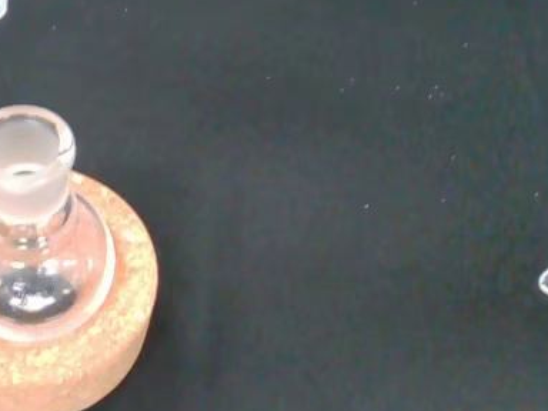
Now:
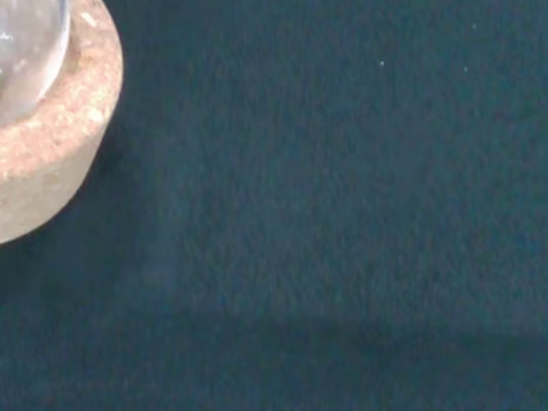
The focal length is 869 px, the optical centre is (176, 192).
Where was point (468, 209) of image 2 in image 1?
[440, 330]
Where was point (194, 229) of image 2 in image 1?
[220, 374]
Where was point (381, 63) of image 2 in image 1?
[366, 206]
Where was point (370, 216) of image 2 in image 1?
[358, 346]
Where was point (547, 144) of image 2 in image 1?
[512, 262]
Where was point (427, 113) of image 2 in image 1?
[408, 248]
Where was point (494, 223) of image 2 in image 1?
[462, 340]
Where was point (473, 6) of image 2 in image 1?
[452, 139]
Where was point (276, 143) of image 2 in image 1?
[283, 292]
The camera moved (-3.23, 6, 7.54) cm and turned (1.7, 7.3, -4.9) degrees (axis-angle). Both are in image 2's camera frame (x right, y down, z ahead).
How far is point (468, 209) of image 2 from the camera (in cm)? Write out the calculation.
Match in image 1: (440, 330)
Lens distortion: small
Without the rotation = (440, 330) rotated by (-1.7, -7.3, 4.9) degrees = (311, 369)
Disparity in y = 369 - 209 = 160 px
Pixels from centre = 369 - 192 = 177 px
Depth = (focal length · move down - pixels from centre · move ahead) / disparity = (869 · 6 - 177 · 7.54) / 160 = (5214 - 1334.58) / 160 = 3879.42 / 160 = 24.2 cm
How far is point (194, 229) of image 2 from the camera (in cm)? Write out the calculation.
Match in image 1: (220, 374)
Lens distortion: small
Without the rotation = (220, 374) rotated by (-1.7, -7.3, 4.9) degrees = (92, 400)
Disparity in y = 400 - 229 = 171 px
Pixels from centre = 400 - 192 = 208 px
Depth = (focal length · move down - pixels from centre · move ahead) / disparity = (869 · 6 - 208 · 7.54) / 171 = (5214 - 1568.32) / 171 = 3645.68 / 171 = 21.3 cm
